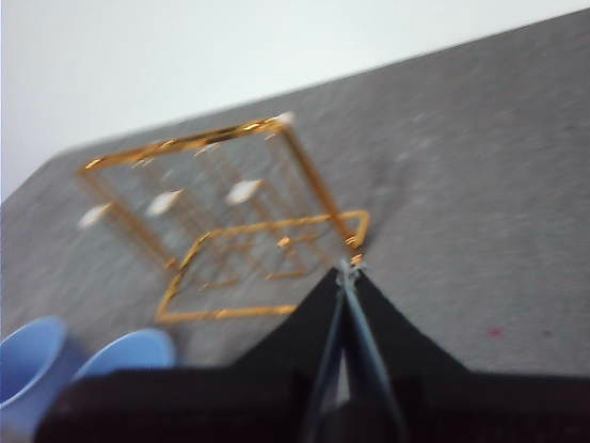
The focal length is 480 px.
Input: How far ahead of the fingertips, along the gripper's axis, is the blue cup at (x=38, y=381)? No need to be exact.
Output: 16 centimetres
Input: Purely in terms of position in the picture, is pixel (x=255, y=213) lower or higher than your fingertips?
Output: higher
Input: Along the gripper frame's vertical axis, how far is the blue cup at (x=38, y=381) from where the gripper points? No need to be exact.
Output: down 19 centimetres
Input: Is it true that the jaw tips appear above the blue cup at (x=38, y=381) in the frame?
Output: yes
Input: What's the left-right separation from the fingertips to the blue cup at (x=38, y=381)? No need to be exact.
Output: left 23 centimetres
